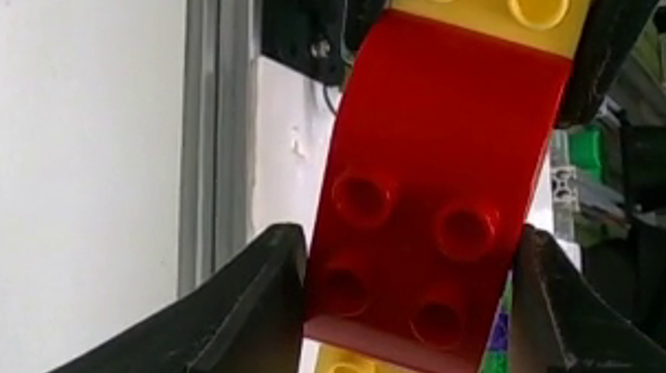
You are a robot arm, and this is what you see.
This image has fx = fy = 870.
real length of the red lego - 5.6 centimetres
